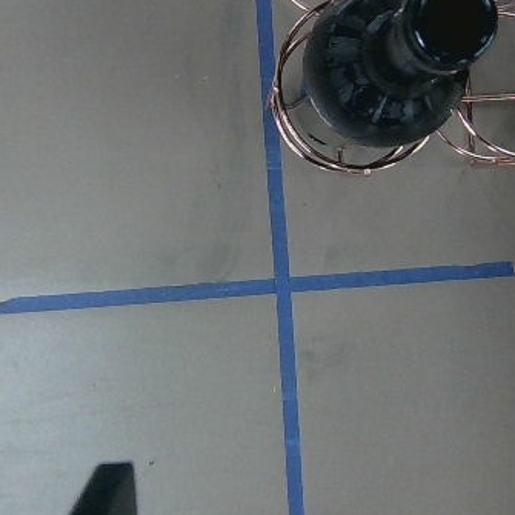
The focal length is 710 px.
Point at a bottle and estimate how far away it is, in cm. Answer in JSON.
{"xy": [382, 63], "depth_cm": 26.5}
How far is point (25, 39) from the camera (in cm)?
45.0
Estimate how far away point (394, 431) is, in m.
0.472
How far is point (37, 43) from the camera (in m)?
0.451
